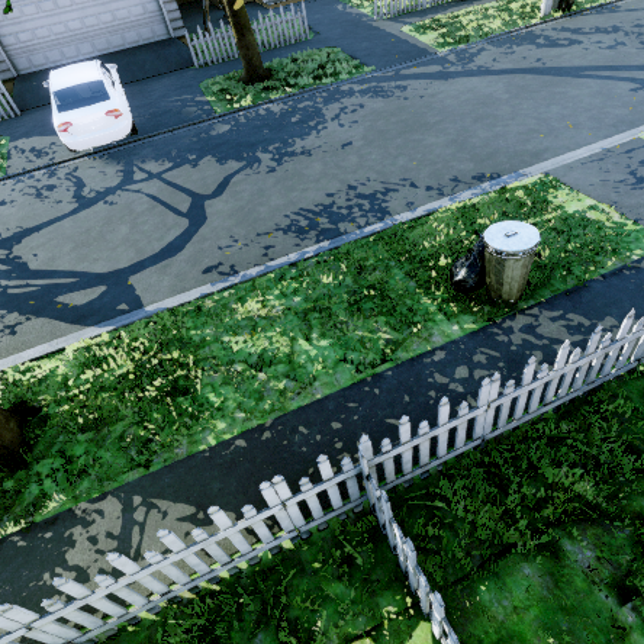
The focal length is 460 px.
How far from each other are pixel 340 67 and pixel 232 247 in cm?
826

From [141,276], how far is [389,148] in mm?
5671

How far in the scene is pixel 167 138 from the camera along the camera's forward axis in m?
12.1

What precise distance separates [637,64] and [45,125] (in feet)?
51.8

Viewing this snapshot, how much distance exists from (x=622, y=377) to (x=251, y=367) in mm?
4403

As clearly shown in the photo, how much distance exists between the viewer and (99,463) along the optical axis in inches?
214

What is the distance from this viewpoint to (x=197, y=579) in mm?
4074

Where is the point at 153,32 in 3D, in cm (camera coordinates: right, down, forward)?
(-563, -972, 1617)

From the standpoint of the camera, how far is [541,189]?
7975mm

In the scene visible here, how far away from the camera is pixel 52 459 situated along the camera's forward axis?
221 inches

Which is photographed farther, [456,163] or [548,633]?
[456,163]

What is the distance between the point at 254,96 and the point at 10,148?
659 centimetres

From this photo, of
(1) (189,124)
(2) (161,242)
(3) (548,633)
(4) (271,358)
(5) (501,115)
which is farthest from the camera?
(1) (189,124)

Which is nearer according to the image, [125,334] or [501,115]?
[125,334]

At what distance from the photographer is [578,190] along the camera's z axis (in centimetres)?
771

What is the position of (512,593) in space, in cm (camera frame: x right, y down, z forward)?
(157, 223, 367)

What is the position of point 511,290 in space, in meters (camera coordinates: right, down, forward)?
(2.46, -0.40, 5.87)

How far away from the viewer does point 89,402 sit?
240 inches

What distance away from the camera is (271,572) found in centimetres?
421

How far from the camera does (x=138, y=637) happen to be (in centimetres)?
407

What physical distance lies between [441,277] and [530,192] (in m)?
2.74

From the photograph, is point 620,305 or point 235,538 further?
point 620,305

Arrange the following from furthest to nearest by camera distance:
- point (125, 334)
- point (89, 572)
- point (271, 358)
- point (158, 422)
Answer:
point (125, 334) > point (271, 358) > point (158, 422) > point (89, 572)
